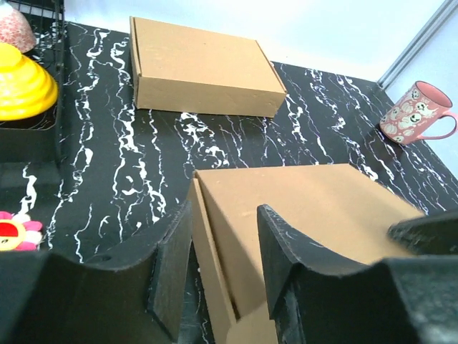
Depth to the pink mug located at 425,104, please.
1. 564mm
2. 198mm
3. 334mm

1.

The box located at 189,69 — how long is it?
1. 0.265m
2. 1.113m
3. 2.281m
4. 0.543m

1.

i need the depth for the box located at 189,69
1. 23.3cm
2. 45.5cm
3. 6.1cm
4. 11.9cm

2.

